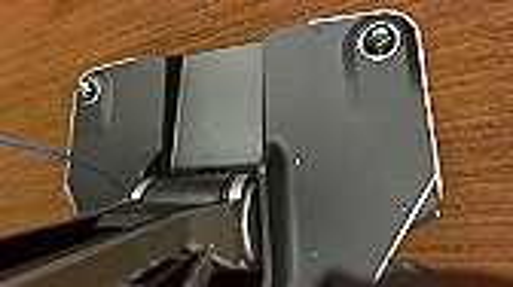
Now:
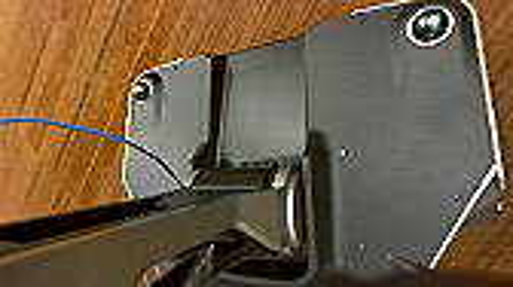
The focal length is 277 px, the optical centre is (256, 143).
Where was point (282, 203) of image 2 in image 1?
[238, 216]
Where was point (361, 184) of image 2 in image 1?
[315, 194]
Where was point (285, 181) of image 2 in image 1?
[242, 192]
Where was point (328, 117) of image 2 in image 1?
[284, 126]
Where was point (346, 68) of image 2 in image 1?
[302, 78]
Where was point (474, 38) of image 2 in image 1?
[417, 54]
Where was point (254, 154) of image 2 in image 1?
[211, 161]
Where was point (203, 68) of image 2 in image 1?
[156, 69]
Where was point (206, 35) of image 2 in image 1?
[162, 31]
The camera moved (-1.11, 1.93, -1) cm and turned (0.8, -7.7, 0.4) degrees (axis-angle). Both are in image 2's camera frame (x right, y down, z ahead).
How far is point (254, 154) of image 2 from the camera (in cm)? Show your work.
In image 1: (211, 161)
Lens distortion: small
Without the rotation = (211, 161) rotated by (-0.8, 7.7, -0.4) degrees = (249, 165)
Parallax in y = 165 - 154 = 11 px
Pixels from centre = 165 - 143 = 22 px
Depth = (focal length * move down - pixels from centre * move ahead) / parallax = (277 * 1.93 - 22 * (-1)) / 11 = (534.61 - (-22)) / 11 = 556.61 / 11 = 50.6 cm
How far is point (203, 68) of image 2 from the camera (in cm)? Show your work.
In image 1: (156, 69)
Lens distortion: small
Without the rotation = (156, 69) rotated by (-0.8, 7.7, -0.4) degrees = (196, 76)
Parallax in y = 76 - 68 = 8 px, too small to triangulate
Depth by eye ~ 55.0 cm
